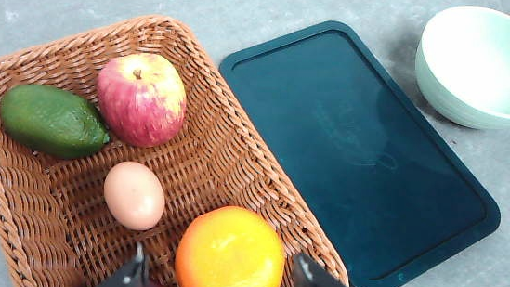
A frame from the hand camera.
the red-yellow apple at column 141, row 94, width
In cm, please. Roughly 7 cm.
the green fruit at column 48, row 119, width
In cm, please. Roughly 5 cm.
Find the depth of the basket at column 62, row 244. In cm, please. Roughly 32 cm.
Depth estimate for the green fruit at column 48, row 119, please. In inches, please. Roughly 13 in.
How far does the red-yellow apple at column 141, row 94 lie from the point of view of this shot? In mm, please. Roughly 320 mm.
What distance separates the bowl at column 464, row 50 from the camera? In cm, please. Roughly 48 cm.
